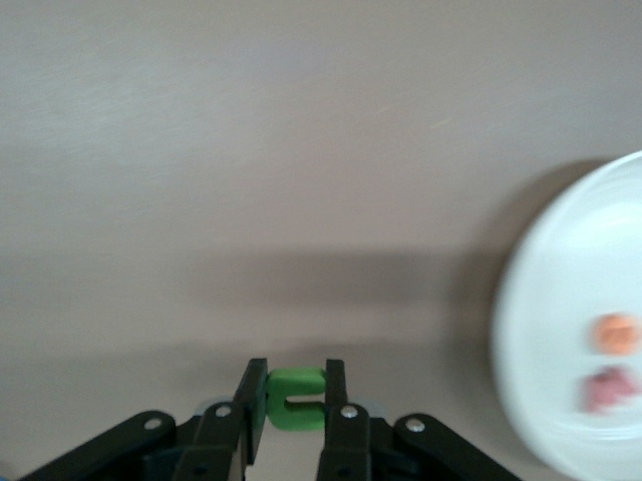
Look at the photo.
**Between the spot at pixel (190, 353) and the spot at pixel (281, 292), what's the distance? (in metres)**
0.059 m

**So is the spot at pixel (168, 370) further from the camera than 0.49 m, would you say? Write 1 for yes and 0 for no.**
0

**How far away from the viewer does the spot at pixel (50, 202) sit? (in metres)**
0.192 m

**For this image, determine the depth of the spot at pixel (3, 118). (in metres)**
0.185 m

